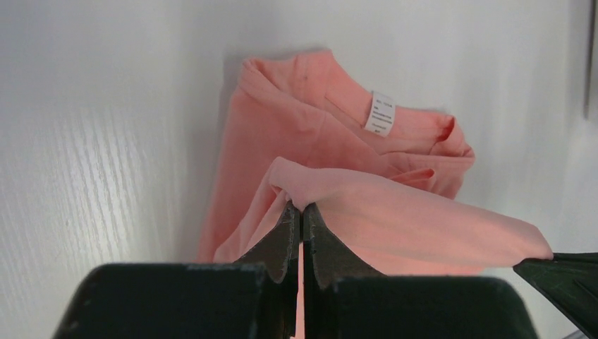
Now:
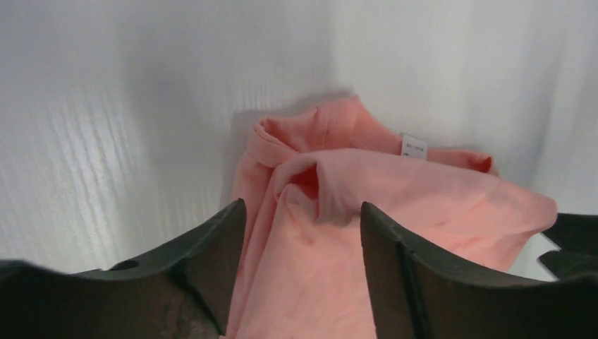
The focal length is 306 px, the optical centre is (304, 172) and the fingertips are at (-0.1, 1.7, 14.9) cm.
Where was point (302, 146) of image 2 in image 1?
[282, 85]
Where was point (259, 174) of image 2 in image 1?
[249, 102]
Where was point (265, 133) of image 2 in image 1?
[252, 69]
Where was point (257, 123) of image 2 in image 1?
[246, 60]
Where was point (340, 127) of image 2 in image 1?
[316, 76]
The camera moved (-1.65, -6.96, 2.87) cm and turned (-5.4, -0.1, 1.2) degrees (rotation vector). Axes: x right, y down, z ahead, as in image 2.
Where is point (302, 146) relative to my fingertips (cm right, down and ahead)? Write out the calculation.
In image 1: (282, 85)
Lens distortion: small
With the camera's turn undone = (282, 85) rotated by (5.4, 0.1, -1.2) degrees = (280, 53)
Shift in y = 53 − 146 = -93 px
Pixels from centre = 53 − 172 = -119 px
Depth = (focal length × move down − pixels from centre × move ahead) / shift = (306 × (-6.96) − (-119) × 2.87) / (-93) = (-2129.76 − (-341.53)) / (-93) = -1788.23 / (-93) = 19.2 cm
Right of the camera = (x − centre x) × depth / focal length = (302 − 304) × 19.2 / 306 = -0.1 cm
Down from the camera = (y − centre y) × depth / focal length = (146 − 172) × 19.2 / 306 = -1.6 cm
From the fingertips = (right, down, depth) − fingertips = (-0.1, -1.6, 19.2) − (-0.1, 1.7, 14.9) = (0.0, -3.3, 4.3) cm
Would closing now pinch that exact spot? no
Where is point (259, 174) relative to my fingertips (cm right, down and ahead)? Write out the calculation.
In image 1: (249, 102)
Lens distortion: small
With the camera's turn undone = (249, 102) rotated by (5.4, 0.1, -1.2) degrees = (246, 72)
Shift in y = 72 − 174 = -102 px
Pixels from centre = 72 − 172 = -100 px
Depth = (focal length × move down − pixels from centre × move ahead) / shift = (306 × (-6.96) − (-100) × 2.87) / (-102) = (-2129.76 − (-287)) / (-102) = -1842.76 / (-102) = 18.1 cm
Right of the camera = (x − centre x) × depth / focal length = (259 − 304) × 18.1 / 306 = -2.7 cm
Down from the camera = (y − centre y) × depth / focal length = (174 − 172) × 18.1 / 306 = 0.1 cm
From the fingertips = (right, down, depth) − fingertips = (-2.7, 0.1, 18.1) − (-0.1, 1.7, 14.9) = (-2.6, -1.6, 3.2) cm
Would closing now pinch that exact spot? no
